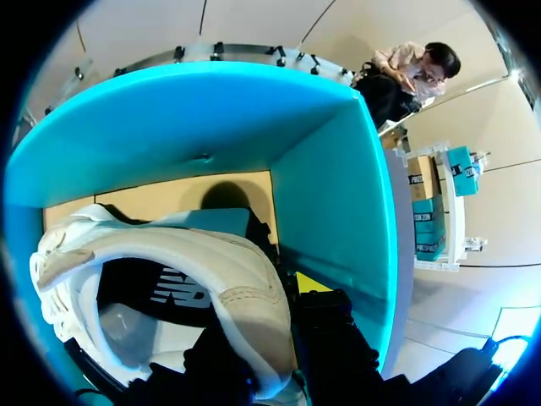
[request] Of pixel (354, 294) and pixel (402, 283), which one is farther from the camera?
[reply] pixel (402, 283)
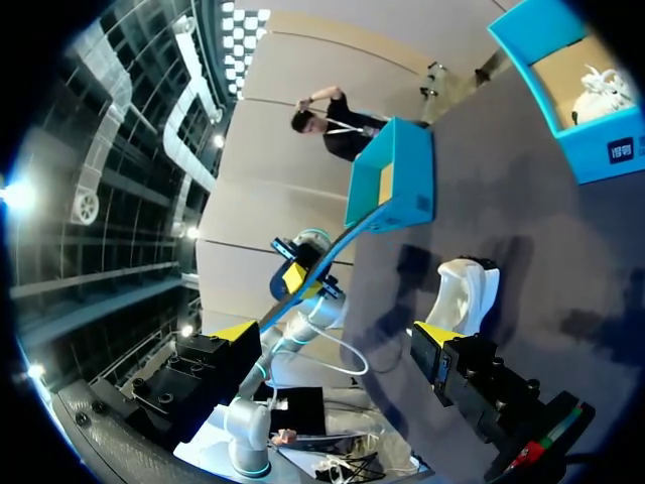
[request] Of pixel (195, 231) and pixel (288, 68), which one is farther from the camera?
[reply] pixel (195, 231)
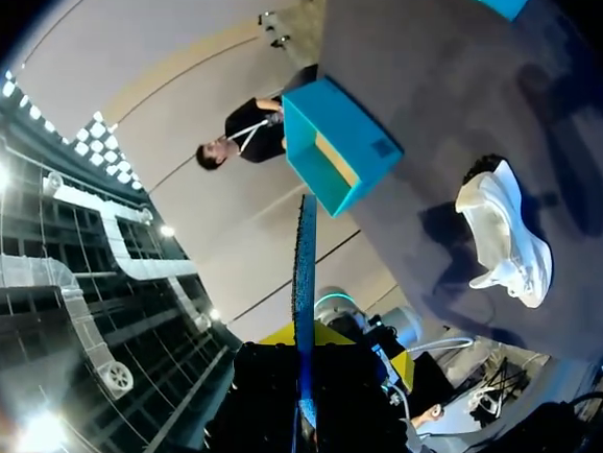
[request] Of pixel (374, 280) and pixel (420, 72), which one is farther from the camera?
[reply] pixel (374, 280)
